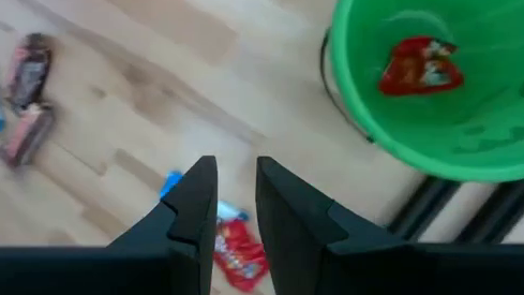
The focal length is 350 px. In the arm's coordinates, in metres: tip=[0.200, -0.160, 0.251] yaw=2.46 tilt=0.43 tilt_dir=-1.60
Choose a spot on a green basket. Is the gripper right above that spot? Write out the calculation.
Green basket: at (373, 130)
Where the gripper would land: (288, 130)
Error right in the picture: about 0.057 m
Error up in the picture: about 0.009 m
Picture right, in the arm's axes = (cos(yaw), sin(yaw)) = (cos(2.46), sin(2.46)) = (-0.777, 0.630)
Picture up, in the arm's axes = (-sin(yaw), cos(yaw)) = (-0.630, -0.777)
Move = error right * picture right + error up * picture up = 0.057 * (-0.777, 0.630) + 0.009 * (-0.630, -0.777) = (-0.050, 0.029) m
Goal = tip + move = (0.200, -0.160) + (-0.050, 0.029) = (0.150, -0.131) m
Distance to move = sqrt((-0.050)^2 + 0.029^2) = 0.058 m
Lined up (within 0.02 m)? 0.058 >= 0.02, so no
